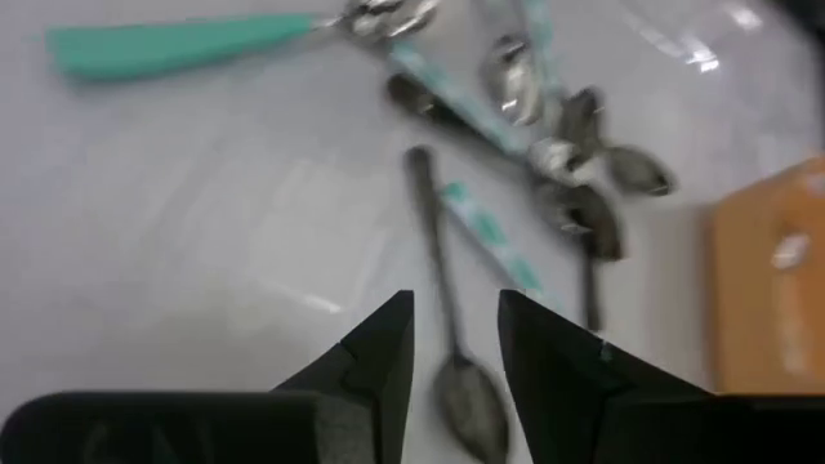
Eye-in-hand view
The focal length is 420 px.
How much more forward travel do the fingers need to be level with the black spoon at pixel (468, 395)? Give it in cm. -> 6.5 cm
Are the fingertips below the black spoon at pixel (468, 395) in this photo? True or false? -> false
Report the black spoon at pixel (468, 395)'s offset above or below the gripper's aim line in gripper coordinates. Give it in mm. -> down by 88 mm
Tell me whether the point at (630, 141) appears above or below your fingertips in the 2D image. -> above
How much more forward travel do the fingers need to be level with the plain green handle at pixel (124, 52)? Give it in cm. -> 8.9 cm
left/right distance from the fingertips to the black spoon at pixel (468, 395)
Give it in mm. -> right by 15 mm
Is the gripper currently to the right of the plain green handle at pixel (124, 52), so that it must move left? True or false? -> true
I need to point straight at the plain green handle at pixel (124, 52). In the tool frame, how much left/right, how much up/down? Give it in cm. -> left by 13.1 cm; up by 6.6 cm
